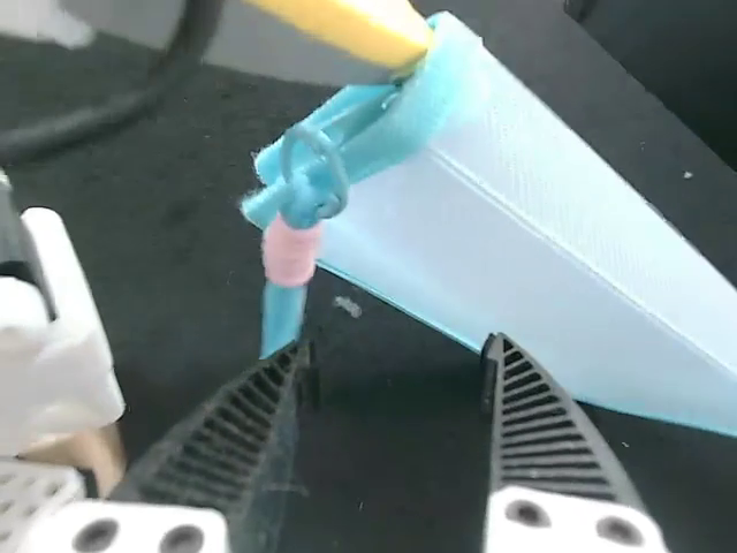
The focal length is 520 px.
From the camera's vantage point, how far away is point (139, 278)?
0.257 m

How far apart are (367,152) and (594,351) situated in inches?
5.33

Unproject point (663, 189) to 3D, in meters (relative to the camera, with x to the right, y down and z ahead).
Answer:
(0.201, -0.061, 0.367)

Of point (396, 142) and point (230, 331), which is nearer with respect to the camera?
point (396, 142)

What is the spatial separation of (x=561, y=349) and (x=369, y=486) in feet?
0.328

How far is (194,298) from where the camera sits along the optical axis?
256 millimetres

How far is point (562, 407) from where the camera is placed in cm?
10.2

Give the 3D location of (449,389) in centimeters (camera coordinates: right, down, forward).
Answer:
(3.5, 5.5, 25.5)

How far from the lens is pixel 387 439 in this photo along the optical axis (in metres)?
0.237

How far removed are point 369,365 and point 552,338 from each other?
3.68 inches

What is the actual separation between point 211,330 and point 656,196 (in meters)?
0.306

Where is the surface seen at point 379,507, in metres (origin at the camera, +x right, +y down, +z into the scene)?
(0.001, 0.098, 0.221)

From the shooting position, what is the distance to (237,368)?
9.51 inches

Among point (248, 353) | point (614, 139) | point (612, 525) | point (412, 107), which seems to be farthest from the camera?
point (614, 139)

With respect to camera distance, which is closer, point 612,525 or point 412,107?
point 612,525

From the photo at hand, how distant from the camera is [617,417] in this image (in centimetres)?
26.4

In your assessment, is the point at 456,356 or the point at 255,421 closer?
the point at 255,421

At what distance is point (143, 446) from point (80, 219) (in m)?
0.125

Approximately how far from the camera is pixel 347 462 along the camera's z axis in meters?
0.228

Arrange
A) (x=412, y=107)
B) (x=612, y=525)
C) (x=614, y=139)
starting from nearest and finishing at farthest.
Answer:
(x=612, y=525)
(x=412, y=107)
(x=614, y=139)

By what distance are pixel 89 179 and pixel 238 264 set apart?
9.6cm

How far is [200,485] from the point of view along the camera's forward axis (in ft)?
0.274

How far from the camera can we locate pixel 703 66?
52.4cm
